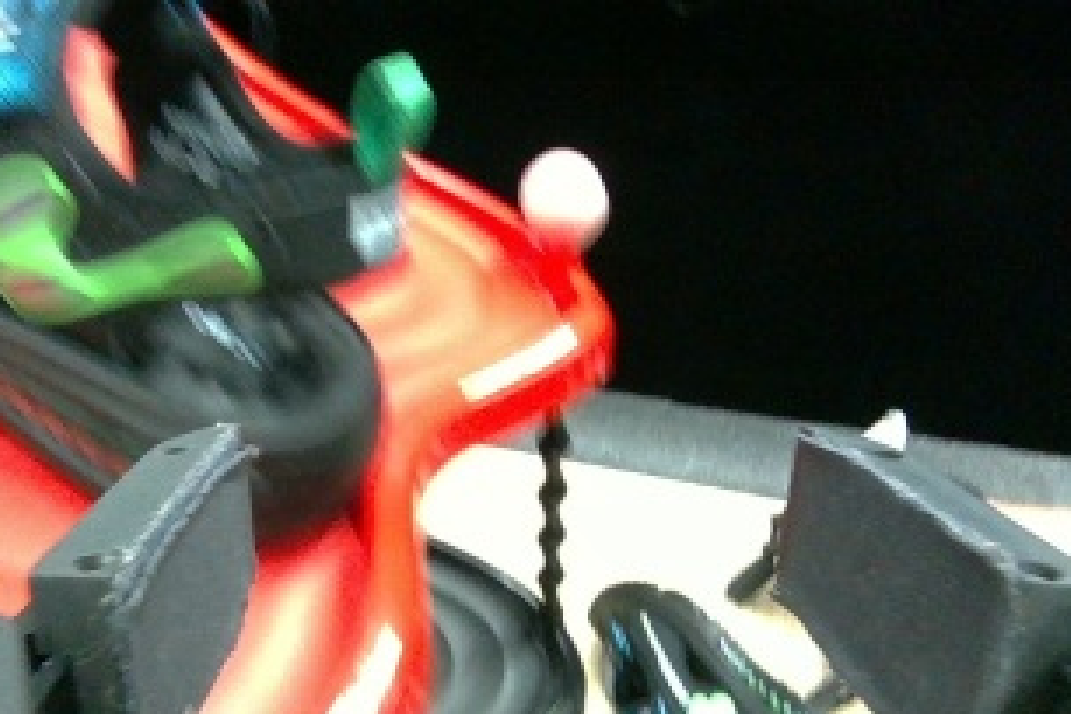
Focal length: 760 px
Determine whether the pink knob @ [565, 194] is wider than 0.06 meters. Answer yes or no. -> no
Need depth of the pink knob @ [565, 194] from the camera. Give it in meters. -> 0.274 meters
